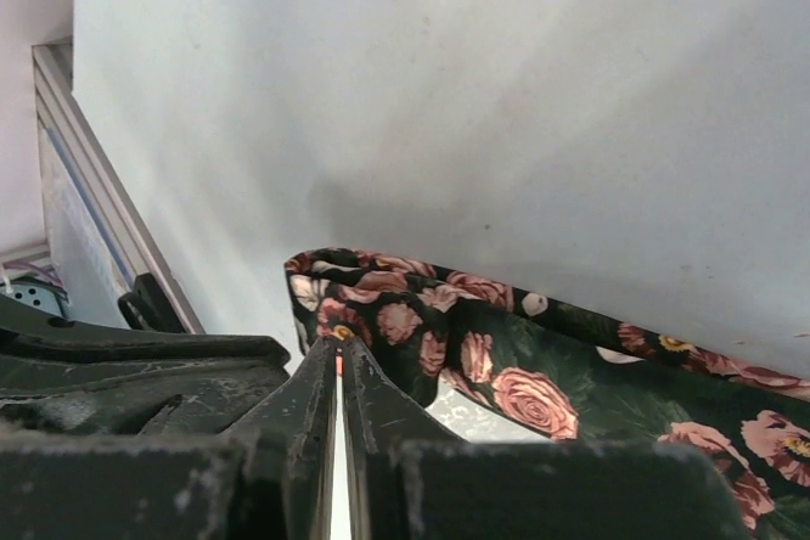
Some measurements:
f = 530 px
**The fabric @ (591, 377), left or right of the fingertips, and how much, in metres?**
0.059 to the right

